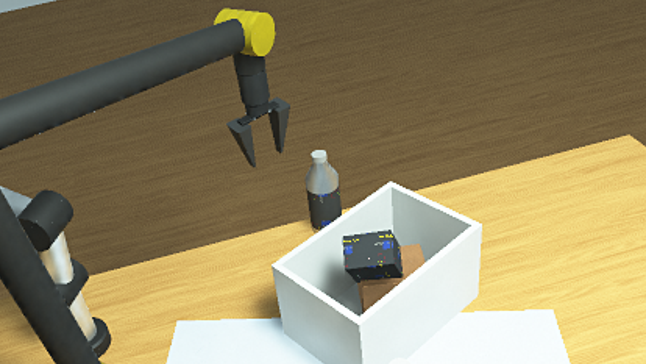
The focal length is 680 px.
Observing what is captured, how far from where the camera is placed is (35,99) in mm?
818

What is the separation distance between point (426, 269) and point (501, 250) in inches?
12.77

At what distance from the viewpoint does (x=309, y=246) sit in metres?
1.17

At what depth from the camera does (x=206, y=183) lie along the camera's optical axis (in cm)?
283.5

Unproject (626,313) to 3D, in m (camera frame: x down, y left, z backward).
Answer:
(0.226, -0.516, -1.209)

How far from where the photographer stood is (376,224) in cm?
129.2

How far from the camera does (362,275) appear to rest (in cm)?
115.4

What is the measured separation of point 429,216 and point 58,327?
2.167ft

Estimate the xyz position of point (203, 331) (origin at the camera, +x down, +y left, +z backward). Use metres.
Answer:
(0.281, 0.224, -1.251)

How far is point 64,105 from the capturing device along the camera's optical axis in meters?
0.85

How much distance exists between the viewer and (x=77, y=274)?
114.7 cm

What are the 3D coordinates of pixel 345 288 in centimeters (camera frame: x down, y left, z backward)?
(20.3, -4.2, -129.8)

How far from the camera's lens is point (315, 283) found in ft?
4.01

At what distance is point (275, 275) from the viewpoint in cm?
114.1
